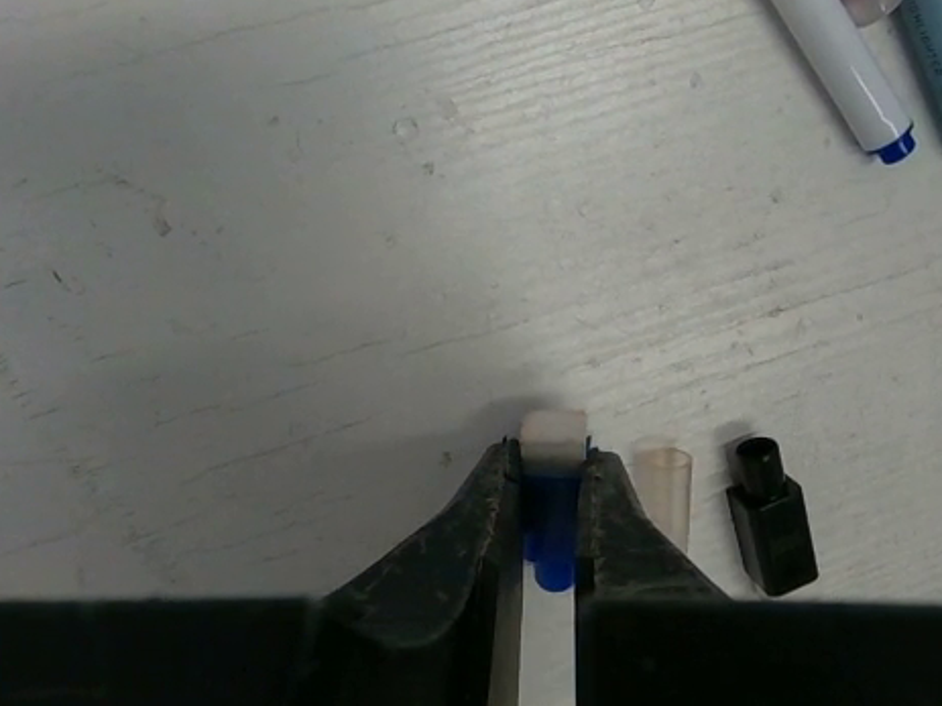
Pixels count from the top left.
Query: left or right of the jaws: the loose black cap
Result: right
